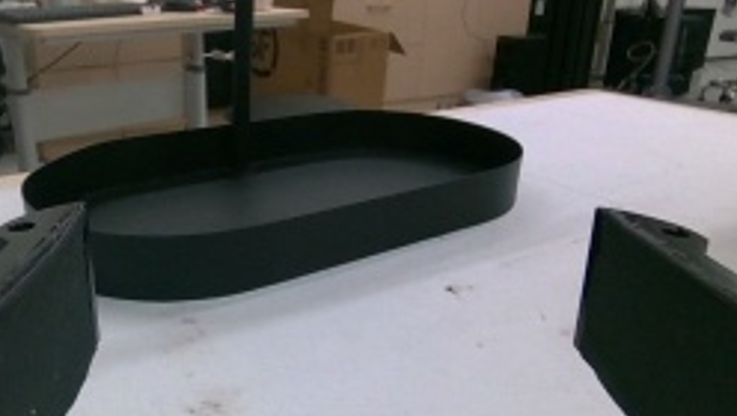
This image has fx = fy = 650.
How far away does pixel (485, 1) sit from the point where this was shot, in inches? 132.5in
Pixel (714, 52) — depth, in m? 4.012m
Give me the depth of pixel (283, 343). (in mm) 243mm
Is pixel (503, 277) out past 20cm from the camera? yes
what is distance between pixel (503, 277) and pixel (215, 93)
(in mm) 2313mm
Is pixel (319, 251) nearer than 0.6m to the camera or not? yes
